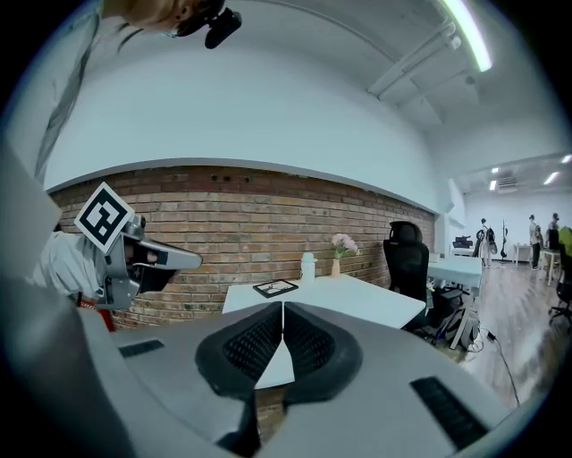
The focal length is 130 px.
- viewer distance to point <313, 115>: 75 centimetres
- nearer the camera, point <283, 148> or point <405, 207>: point <283, 148>
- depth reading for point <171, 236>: 62 centimetres
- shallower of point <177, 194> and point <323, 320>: point <323, 320>
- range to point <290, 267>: 83 centimetres
